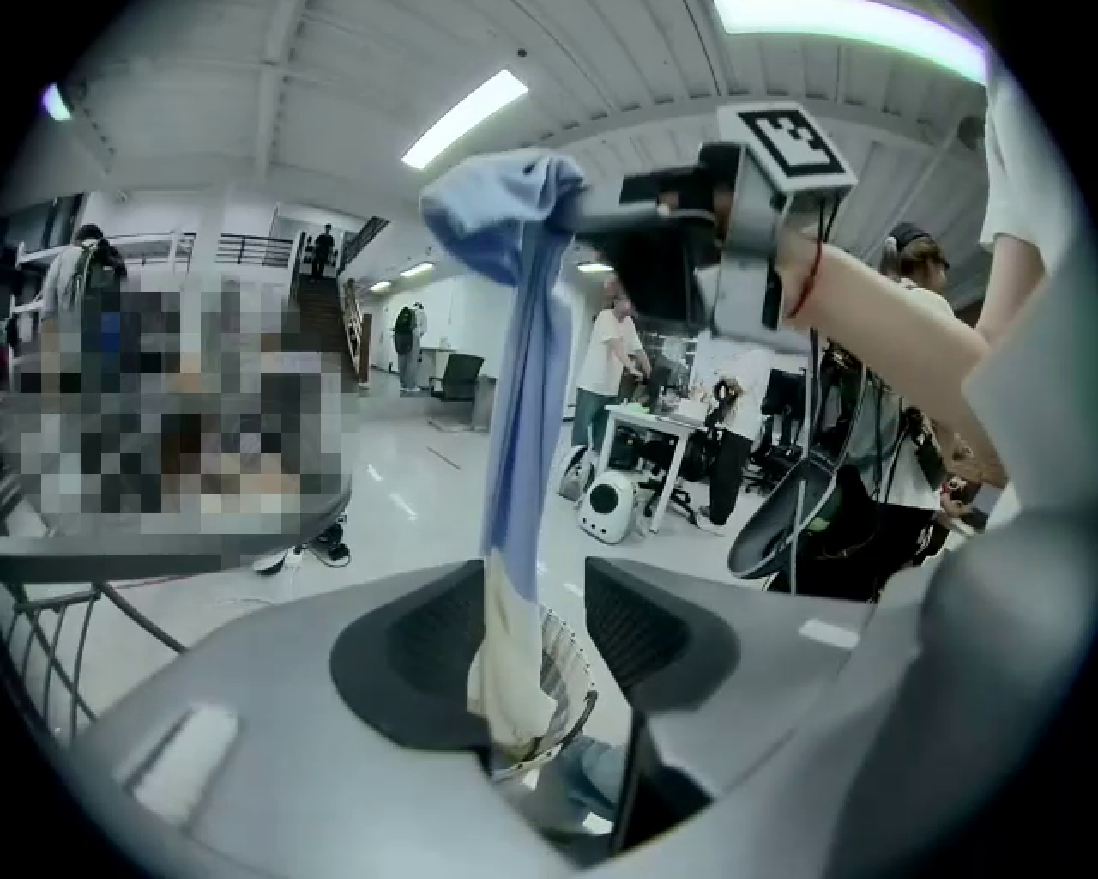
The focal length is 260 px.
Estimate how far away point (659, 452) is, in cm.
197.9
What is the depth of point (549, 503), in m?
1.860
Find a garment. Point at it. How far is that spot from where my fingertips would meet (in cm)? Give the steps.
Where the fingertips would meet: pixel (558, 553), depth ≈ 11.0 cm
Garment: pixel (601, 373), depth ≈ 223.1 cm
Ahead = object depth − fingertip depth = 223.1 − 11.0 = 212.1 cm
Right of the fingertips ≈ 53.1 cm
Down from the fingertips ≈ -59.4 cm
Straight-line distance = √(ahead² + right² + down²) = √(212.1² + 53.1² + (-59.4)²) = 226.6 cm
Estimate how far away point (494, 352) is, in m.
3.829
